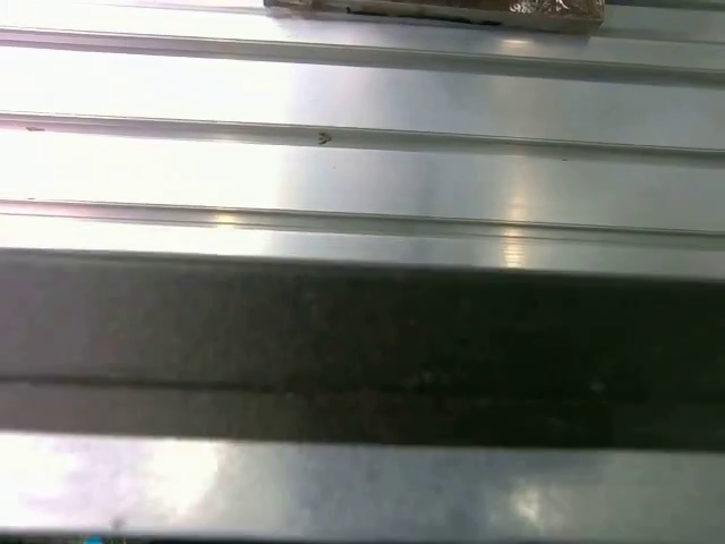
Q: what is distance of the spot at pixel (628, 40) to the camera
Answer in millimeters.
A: Looks like 216 mm.
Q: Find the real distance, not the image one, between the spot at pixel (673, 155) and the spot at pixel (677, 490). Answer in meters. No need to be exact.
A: I'd say 0.15 m.
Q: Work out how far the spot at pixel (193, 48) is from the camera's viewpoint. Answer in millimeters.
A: Approximately 211 mm.
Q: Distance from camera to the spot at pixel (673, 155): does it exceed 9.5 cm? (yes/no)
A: Yes.
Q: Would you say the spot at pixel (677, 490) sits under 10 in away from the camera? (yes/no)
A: Yes.
